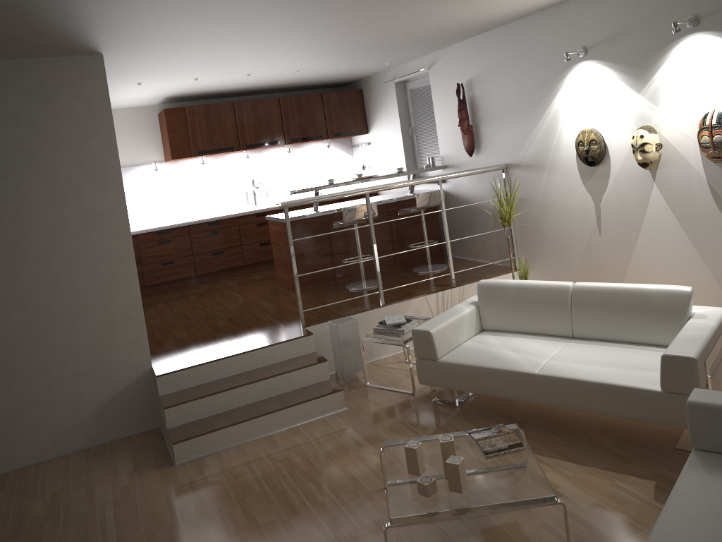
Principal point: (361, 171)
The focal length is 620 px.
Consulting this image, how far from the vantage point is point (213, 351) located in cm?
479

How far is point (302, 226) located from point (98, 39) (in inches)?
120

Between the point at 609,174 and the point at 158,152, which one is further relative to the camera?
the point at 158,152

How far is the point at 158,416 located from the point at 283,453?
1.25 m

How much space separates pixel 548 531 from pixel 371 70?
228 inches

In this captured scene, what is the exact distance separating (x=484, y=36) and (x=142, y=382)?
14.2 feet

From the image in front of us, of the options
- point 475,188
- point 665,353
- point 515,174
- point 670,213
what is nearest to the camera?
point 665,353

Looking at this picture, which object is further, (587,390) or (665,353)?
(587,390)

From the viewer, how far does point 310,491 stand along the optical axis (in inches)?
135

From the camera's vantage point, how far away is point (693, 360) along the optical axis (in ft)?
10.2

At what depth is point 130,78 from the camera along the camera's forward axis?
19.0 ft

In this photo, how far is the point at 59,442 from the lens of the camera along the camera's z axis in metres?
4.36

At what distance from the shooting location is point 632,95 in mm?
4603

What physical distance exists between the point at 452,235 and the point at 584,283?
3017 millimetres

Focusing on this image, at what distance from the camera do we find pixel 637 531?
2.73 meters

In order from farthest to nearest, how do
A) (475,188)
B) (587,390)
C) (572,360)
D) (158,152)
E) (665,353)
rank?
(158,152)
(475,188)
(572,360)
(587,390)
(665,353)

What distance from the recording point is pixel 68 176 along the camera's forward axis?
4425 millimetres

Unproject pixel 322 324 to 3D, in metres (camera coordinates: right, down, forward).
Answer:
(-0.32, 1.29, 5.21)

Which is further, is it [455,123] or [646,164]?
[455,123]

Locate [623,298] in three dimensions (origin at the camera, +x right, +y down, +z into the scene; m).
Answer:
(1.67, 0.81, 3.93)

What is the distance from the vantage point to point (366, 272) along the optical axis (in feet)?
22.3

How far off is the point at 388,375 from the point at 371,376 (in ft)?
0.44

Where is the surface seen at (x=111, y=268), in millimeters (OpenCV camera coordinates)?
(-1829, 707, 4532)
